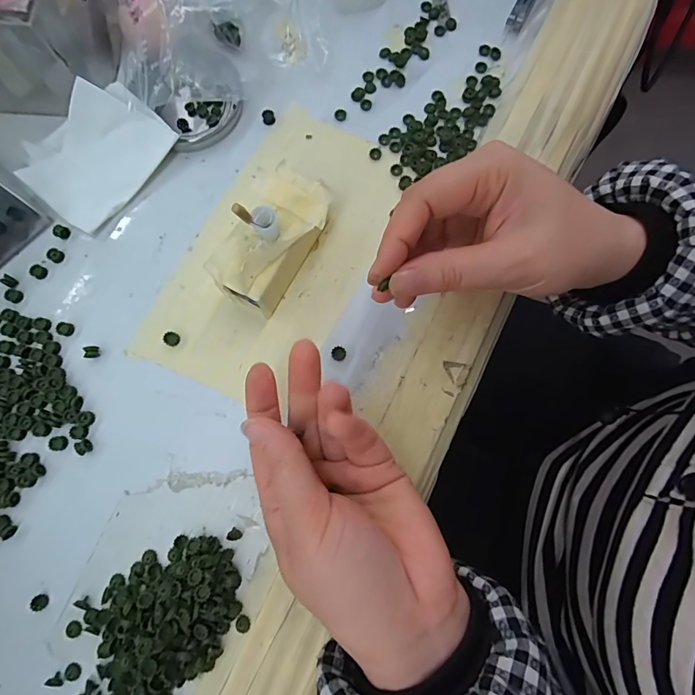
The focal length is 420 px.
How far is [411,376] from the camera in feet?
0.82

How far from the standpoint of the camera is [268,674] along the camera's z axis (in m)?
0.21

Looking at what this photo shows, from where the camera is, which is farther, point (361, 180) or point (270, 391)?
point (361, 180)

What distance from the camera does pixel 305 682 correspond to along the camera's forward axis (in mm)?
214

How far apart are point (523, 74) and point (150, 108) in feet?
0.83

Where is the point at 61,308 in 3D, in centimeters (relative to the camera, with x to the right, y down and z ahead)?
(-18.3, -2.5, 26.7)

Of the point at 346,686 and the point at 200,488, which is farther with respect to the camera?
the point at 200,488

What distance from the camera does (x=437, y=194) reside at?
18.6 centimetres

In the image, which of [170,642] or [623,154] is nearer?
[170,642]

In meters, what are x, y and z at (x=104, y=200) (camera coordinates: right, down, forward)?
(-0.161, -0.097, 0.276)

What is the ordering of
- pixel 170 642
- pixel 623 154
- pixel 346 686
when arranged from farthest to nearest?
pixel 623 154 → pixel 170 642 → pixel 346 686

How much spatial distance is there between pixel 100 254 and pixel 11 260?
5.8 centimetres

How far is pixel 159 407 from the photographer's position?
25.2 cm

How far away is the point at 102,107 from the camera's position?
10.62 inches

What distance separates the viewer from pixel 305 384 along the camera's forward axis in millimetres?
195

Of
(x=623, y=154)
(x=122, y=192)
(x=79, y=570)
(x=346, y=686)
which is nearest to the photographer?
(x=346, y=686)

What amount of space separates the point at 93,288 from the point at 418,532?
0.25m

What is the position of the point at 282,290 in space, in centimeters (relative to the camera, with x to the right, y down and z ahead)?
(-4.1, -3.6, 26.1)

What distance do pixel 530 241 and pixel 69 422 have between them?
0.887ft

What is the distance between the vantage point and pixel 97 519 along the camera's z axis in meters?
0.24

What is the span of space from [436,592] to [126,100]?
0.33 m

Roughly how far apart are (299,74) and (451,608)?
13.11 inches

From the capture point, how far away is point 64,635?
0.23m
